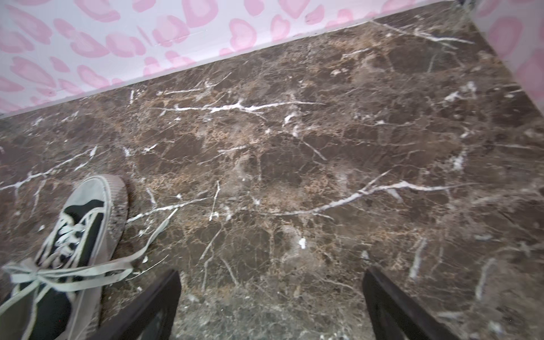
depth of the surface at (134,277)
Roughly is fine.
0.26 meters

I need to know which is nearer the camera, the surface at (491,309) or the surface at (60,282).
the surface at (491,309)

Can you tell how far the surface at (435,266) is from the camera? Roughly is fine.
0.19 meters

